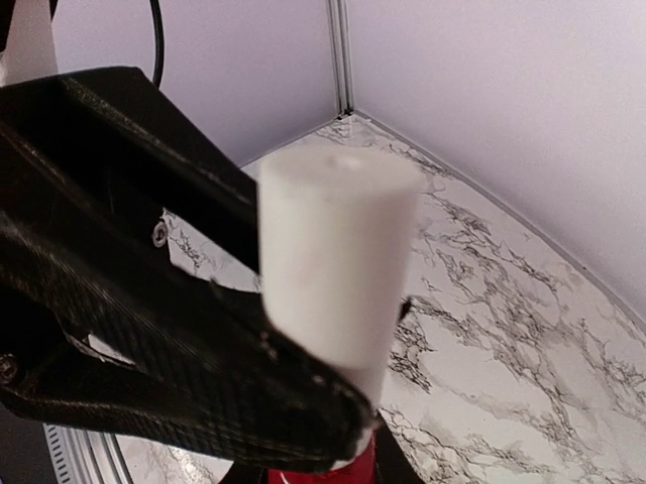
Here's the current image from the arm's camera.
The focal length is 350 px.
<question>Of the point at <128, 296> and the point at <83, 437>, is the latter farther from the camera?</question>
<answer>yes</answer>
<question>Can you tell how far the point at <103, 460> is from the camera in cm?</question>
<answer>34.9 centimeters</answer>
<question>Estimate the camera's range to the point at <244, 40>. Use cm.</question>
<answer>60.7 centimeters</answer>
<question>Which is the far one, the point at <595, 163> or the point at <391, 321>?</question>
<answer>the point at <595, 163></answer>
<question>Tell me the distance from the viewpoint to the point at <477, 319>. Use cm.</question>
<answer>43.0 centimeters</answer>
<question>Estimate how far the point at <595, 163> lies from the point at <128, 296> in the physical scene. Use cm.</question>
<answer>56.8 centimeters</answer>
